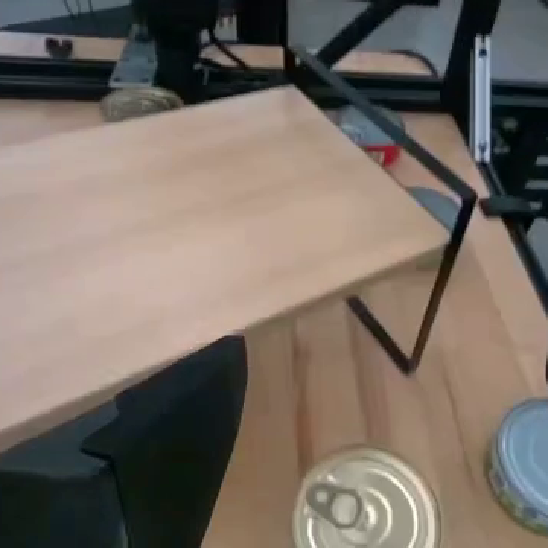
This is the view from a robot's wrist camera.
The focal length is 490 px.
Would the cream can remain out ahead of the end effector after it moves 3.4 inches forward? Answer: Yes.
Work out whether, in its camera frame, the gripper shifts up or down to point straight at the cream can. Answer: Down.
